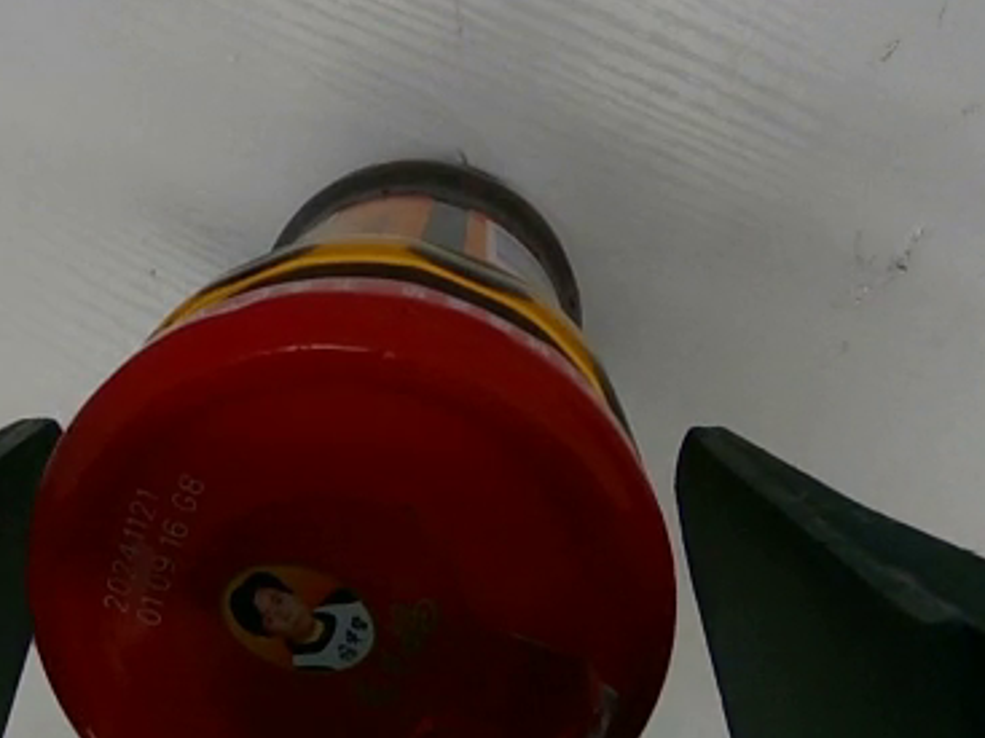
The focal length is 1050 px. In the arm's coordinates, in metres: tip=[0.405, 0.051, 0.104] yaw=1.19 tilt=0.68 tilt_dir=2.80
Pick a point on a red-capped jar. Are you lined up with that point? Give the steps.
Red-capped jar: at (355, 605)
Where the gripper would land if lowered straight down: (371, 445)
Gap right in the image ≈ 0.001 m
Gap up in the image ≈ -0.001 m
Image right, in the arm's axes = (cos(yaw), sin(yaw)) = (cos(1.19), sin(1.19)) = (0.372, 0.928)
Image up, in the arm's axes = (-sin(yaw), cos(yaw)) = (-0.928, 0.372)
Move = gap right * image right + gap up * image up = 0.001 * (0.372, 0.928) + (-0.001) * (-0.928, 0.372) = (0.001, 0.001) m
Target = tip + move = (0.405, 0.051) + (0.001, 0.001) = (0.406, 0.052) m
Distance to move = sqrt(0.001^2 + 0.001^2) = 0.001 m
Lined up (within 0.02 m)? 0.001 < 0.02, so yes
